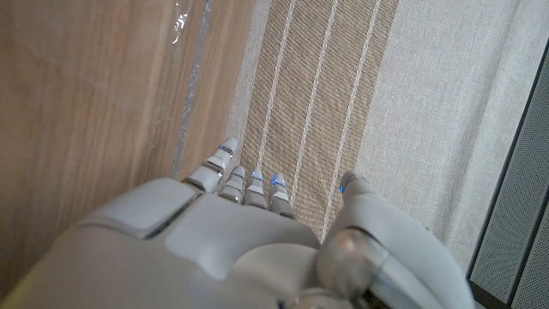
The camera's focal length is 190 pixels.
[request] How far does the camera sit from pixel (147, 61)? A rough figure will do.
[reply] 0.16 m
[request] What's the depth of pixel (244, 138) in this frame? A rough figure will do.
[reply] 0.50 m
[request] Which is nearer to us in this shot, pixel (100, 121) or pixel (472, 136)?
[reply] Pixel (100, 121)
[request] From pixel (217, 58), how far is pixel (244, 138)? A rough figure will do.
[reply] 0.21 m
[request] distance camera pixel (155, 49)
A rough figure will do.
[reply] 0.17 m
